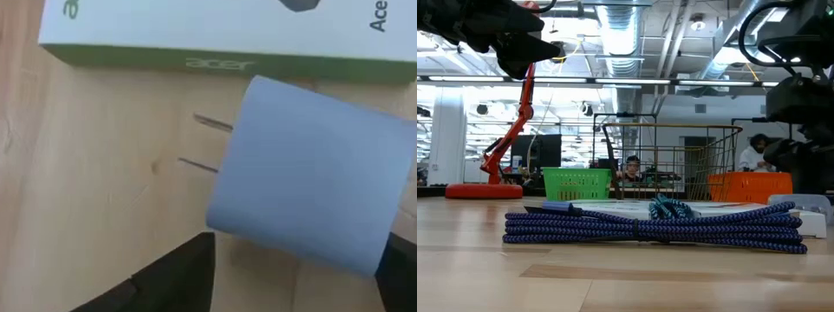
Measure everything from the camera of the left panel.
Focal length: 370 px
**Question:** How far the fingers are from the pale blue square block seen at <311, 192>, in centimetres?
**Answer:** 2.9 cm

